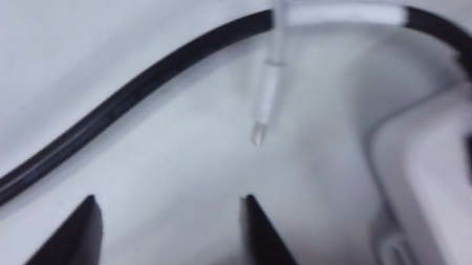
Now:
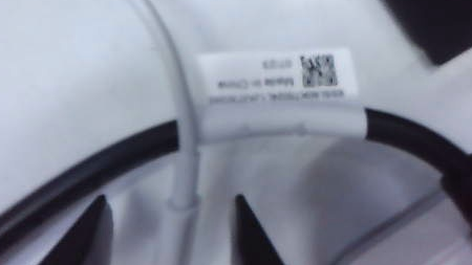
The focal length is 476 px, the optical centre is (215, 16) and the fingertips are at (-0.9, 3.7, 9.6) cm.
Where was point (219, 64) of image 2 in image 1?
out of view
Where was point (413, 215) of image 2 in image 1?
[434, 95]
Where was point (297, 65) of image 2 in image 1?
out of view
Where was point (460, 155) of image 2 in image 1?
[469, 39]
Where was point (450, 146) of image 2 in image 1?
[463, 33]
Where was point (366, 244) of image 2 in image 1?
[398, 113]
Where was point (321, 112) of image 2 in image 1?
[374, 6]
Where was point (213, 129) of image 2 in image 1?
[297, 16]
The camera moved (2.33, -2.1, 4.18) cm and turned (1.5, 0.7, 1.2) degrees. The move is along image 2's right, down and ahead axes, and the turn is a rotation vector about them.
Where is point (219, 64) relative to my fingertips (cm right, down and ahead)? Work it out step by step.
Same point in image 1: out of view, so can't triangulate
Estimated depth ≈ 10.7 cm
Right of the camera = (x - centre x) * depth / focal length = (219 - 215) * 10.7 / 476 = 0.1 cm
Down from the camera = (y - centre y) * depth / focal length = (64 - 16) * 10.7 / 476 = 1.1 cm
Offset = (right, down, depth) - fingertips = (0.1, 1.1, 10.7) - (-0.9, 3.7, 9.6) = (1.0, -2.6, 1.1) cm
Between the fingers? no
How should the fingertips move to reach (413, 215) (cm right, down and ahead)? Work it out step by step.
Same point in image 1: (434, 95)
Lens distortion: small
Corrected for the turn = (434, 95) rotated by (-1.5, -0.7, -1.2) degrees = (430, 103)
Parallax in y = 103 - 215 = -112 px
Pixels from centre = 103 - 16 = 87 px
Depth = (focal length * move down - pixels from centre * move ahead) / parallax = (476 * (-2.1) - 87 * 4.18) / (-112) = (-999.6 - 363.66) / (-112) = -1363.26 / (-112) = 12.2 cm
Right of the camera = (x - centre x) * depth / focal length = (413 - 215) * 12.2 / 476 = 5.1 cm
Down from the camera = (y - centre y) * depth / focal length = (215 - 16) * 12.2 / 476 = 5.1 cm
Offset = (right, down, depth) - fingertips = (5.1, 5.1, 12.2) - (-0.9, 3.7, 9.6) = (6.0, 1.4, 2.6) cm
Between the fingers? no
